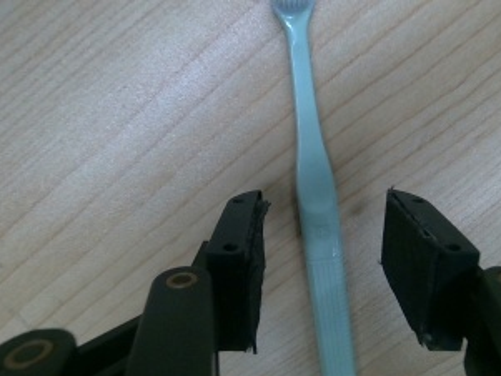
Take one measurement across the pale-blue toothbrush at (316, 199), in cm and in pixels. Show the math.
Real size ≈ 1.3 cm
Edges: (298, 201), (336, 197)
Size in the image = sqrt((336 - 298)^2 + (201 - 197)^2) = 38 px
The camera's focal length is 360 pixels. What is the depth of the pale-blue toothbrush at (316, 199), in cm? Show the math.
Depth = focal length * real size / size in the image = 360 * 1.3 / 38 = 12.3 cm
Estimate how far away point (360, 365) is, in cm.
14.1
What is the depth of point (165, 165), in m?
0.117
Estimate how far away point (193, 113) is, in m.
0.113
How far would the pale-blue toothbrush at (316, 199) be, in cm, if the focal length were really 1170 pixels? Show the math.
Depth = focal length * real size / size in the image = 1170 * 1.3 / 38 = 40.0 cm
